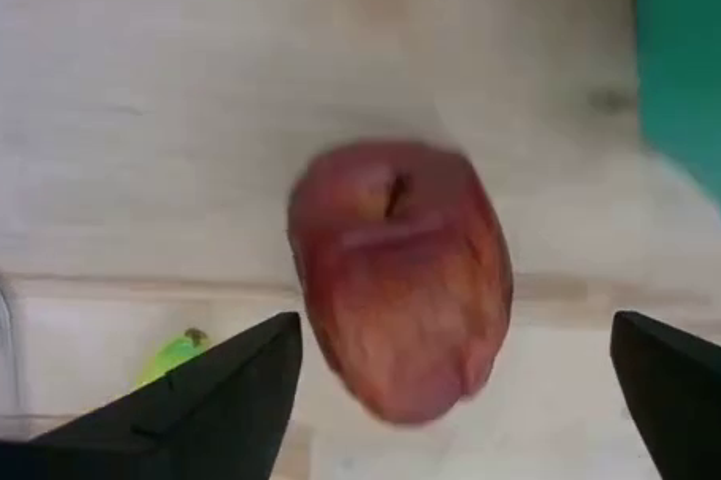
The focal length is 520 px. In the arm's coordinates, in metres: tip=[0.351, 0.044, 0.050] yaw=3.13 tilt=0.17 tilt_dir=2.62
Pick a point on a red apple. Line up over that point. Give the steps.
Red apple: at (401, 274)
Going straight down, the gripper lands at: (450, 304)
Error right in the image ≈ -0.011 m
Error up in the image ≈ 0.007 m
Image right, in the arm's axes = (cos(yaw), sin(yaw)) = (cos(3.13), sin(3.13)) = (-1.000, 0.012)
Image up, in the arm's axes = (-sin(yaw), cos(yaw)) = (-0.012, -1.000)
Move = error right × image right + error up × image up = -0.011 × (-1.000, 0.012) + 0.007 × (-0.012, -1.000) = (0.011, -0.007) m
New position = tip + move = (0.351, 0.044) + (0.011, -0.007) = (0.362, 0.037) m
Distance to move = √(0.011² + (-0.007)²) = 0.013 m
Lined up already (within 0.02 m)? 0.013 < 0.02, so yes
